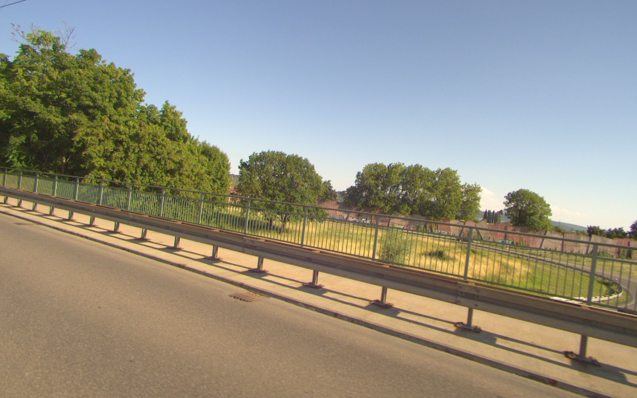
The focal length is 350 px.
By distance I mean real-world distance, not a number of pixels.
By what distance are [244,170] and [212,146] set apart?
6.80m

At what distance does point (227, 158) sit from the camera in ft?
205

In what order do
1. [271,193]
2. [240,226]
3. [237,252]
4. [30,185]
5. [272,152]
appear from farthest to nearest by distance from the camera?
[272,152]
[271,193]
[30,185]
[240,226]
[237,252]

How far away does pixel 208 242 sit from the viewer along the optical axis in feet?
24.2

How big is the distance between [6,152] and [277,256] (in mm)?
32295

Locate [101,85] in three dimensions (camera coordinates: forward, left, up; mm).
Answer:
(25448, 15587, 7768)

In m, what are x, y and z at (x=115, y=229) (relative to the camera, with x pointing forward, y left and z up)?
(9.88, 5.71, -0.84)

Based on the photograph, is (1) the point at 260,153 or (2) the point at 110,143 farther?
(1) the point at 260,153

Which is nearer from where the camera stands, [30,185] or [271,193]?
[30,185]

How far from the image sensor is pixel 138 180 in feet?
73.2

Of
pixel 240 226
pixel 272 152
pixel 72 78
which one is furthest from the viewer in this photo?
pixel 272 152

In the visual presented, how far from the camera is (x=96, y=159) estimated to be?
21441mm

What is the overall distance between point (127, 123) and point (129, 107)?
354cm

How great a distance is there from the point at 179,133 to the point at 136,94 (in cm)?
502

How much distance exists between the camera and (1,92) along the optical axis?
74.9 ft

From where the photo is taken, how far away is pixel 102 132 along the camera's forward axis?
2206cm

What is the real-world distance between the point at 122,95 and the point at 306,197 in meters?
38.9

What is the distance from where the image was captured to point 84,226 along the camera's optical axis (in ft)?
34.3

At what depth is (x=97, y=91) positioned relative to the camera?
1011 inches

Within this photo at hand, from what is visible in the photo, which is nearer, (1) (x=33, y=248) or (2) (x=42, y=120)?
(1) (x=33, y=248)

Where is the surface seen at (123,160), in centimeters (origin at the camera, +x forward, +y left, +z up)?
(2230, 1237, 228)

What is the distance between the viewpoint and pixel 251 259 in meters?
8.24

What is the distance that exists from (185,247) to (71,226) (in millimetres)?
4025
